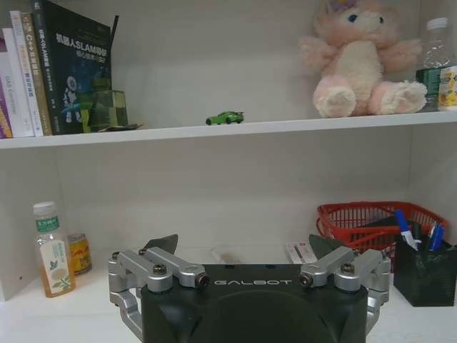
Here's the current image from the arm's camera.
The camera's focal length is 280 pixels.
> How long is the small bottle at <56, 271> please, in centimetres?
20.4 centimeters
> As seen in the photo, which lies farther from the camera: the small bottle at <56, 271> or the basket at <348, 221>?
the basket
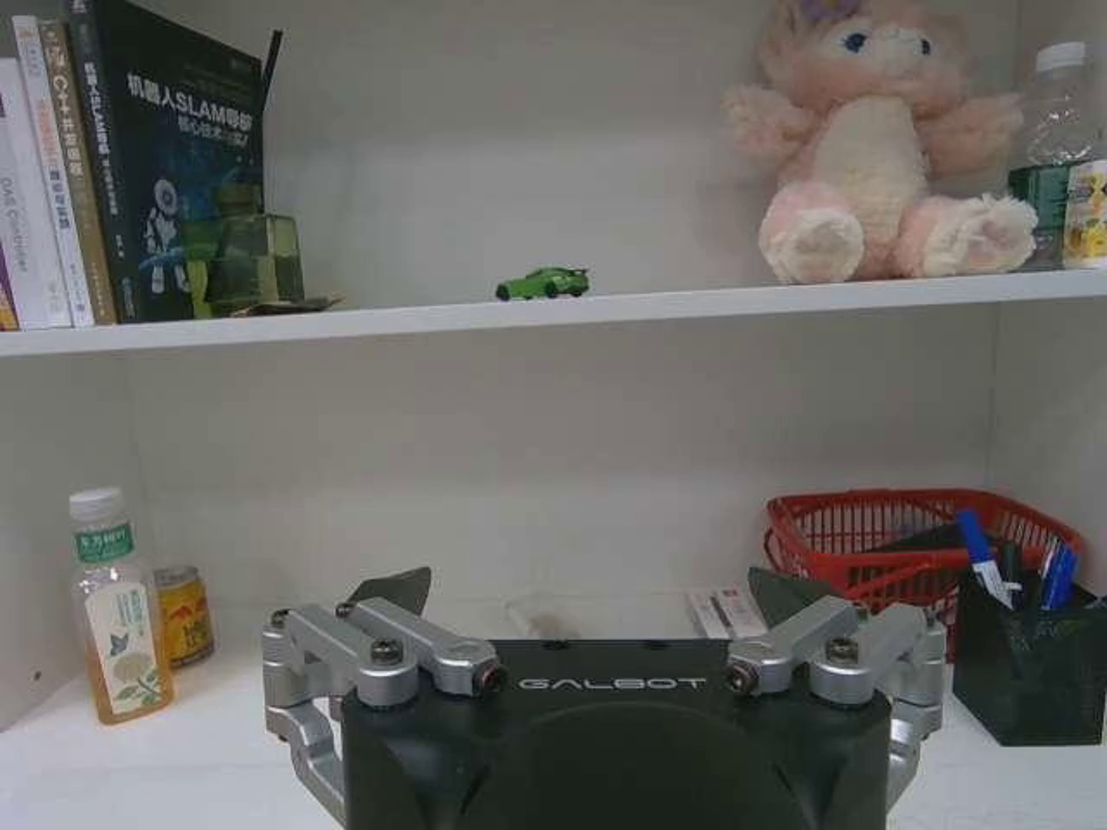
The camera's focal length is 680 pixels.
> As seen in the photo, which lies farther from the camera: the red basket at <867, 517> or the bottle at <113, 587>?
the red basket
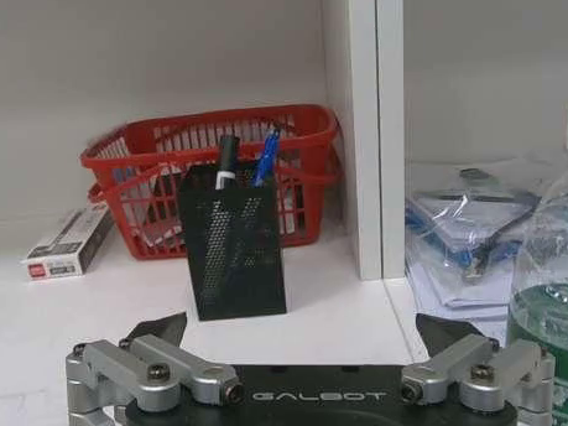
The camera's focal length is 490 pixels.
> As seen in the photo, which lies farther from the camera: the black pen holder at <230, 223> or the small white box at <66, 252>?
the small white box
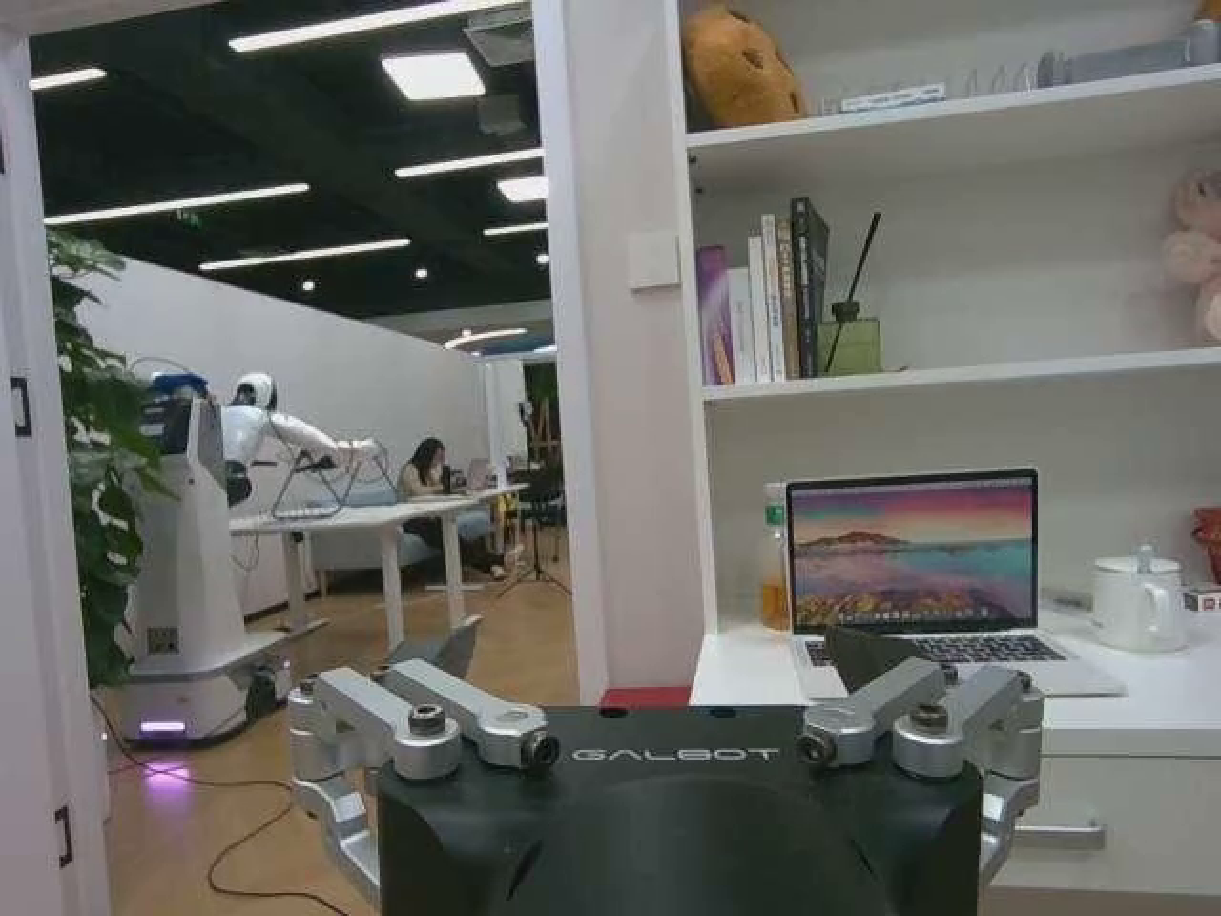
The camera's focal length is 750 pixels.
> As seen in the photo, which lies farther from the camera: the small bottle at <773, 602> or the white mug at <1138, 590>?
the small bottle
